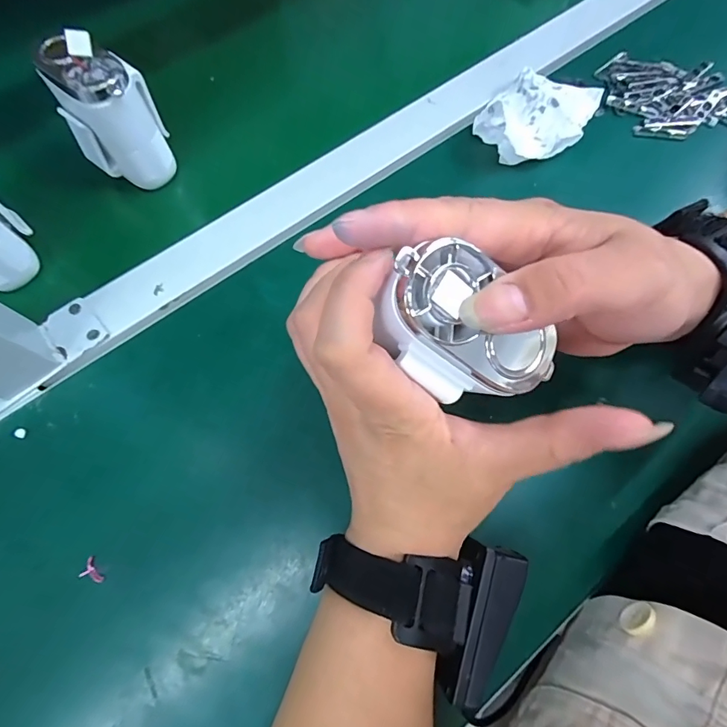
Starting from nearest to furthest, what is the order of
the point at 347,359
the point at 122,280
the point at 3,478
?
the point at 347,359, the point at 3,478, the point at 122,280

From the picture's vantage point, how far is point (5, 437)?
0.260 m

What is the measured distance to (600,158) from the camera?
0.341 meters

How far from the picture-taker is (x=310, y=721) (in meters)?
0.172

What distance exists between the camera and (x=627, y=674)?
6.69 inches

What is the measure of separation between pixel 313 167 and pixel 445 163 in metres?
0.106

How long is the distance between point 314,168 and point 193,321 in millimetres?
154

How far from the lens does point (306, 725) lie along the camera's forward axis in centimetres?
17.2

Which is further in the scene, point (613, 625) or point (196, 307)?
point (196, 307)

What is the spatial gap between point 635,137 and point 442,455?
353 mm

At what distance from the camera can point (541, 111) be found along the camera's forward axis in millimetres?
335

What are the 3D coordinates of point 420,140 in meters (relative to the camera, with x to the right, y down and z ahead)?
(0.046, -0.182, 0.347)

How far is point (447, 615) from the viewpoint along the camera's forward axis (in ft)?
0.573

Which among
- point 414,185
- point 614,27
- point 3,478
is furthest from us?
point 614,27

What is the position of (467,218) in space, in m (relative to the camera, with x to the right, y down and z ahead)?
(0.036, -0.050, 0.148)

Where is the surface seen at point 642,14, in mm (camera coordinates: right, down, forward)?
(269, -336, 410)

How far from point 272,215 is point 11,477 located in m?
0.238

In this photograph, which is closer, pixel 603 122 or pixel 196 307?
pixel 196 307

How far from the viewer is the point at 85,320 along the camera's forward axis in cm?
28.5

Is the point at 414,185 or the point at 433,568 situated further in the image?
the point at 414,185

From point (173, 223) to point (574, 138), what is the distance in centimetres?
33.0

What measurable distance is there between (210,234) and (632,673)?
1.118 ft

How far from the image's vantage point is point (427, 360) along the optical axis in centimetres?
15.4
